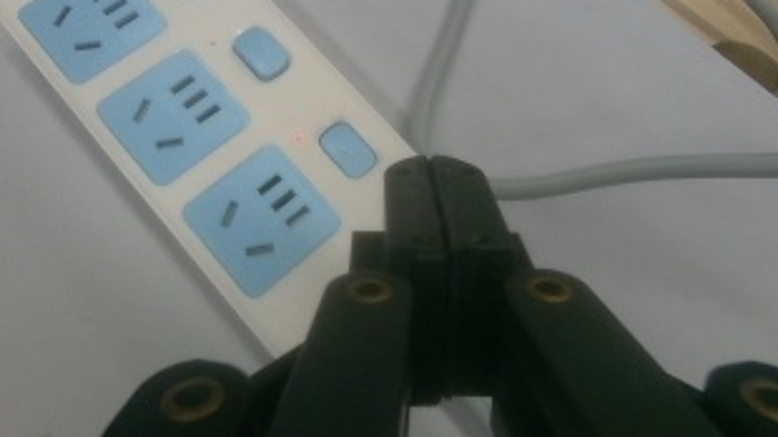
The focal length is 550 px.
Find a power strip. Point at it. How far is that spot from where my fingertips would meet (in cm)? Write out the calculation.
Where the fingertips would meet: at (423, 197), depth ~ 11.2 cm
Power strip: at (239, 134), depth ~ 16.7 cm
Ahead = object depth - fingertip depth = 16.7 - 11.2 = 5.5 cm
Right of the fingertips ~ -5.2 cm
Down from the fingertips ~ -1.6 cm
Total distance = sqrt(ahead**2 + right**2 + down**2) = sqrt(5.5**2 + (-5.2)**2 + (-1.6)**2) = 7.7 cm
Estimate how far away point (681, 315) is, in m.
0.20
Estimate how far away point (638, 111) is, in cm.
22.3
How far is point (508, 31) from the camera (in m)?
0.23
